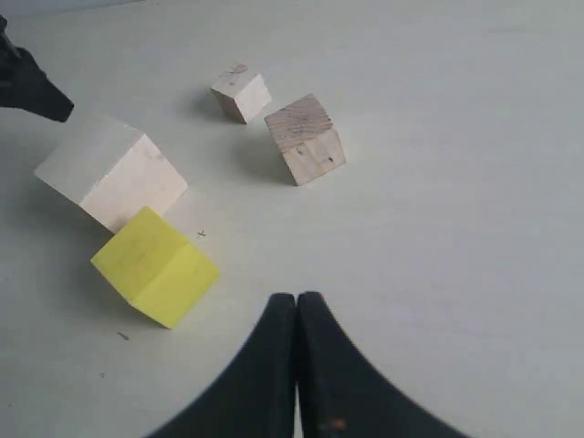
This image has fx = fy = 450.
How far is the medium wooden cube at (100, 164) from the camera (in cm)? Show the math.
Physical size ≈ 9.3 cm
Endpoints: (68, 135), (148, 206)
Size in the image = √((148 − 68)² + (206 − 135)²) = 107 px
Depth = focal length × physical size ÷ size in the image = 450 × 9.3 ÷ 107 = 39.1 cm
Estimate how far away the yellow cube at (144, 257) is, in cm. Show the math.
Physical size ≈ 8.2 cm
Endpoints: (118, 233), (194, 303)
Size in the image = √((194 − 118)² + (303 − 233)²) = 103 px
Depth = focal length × physical size ÷ size in the image = 450 × 8.2 ÷ 103 = 35.8 cm
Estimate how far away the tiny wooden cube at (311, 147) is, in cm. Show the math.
Physical size ≈ 6.6 cm
Endpoints: (290, 105), (324, 172)
Size in the image = √((324 − 290)² + (172 − 105)²) = 75 px
Depth = focal length × physical size ÷ size in the image = 450 × 6.6 ÷ 75 = 39.6 cm
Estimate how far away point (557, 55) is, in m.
0.40
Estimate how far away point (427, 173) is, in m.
0.38
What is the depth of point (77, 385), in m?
0.37
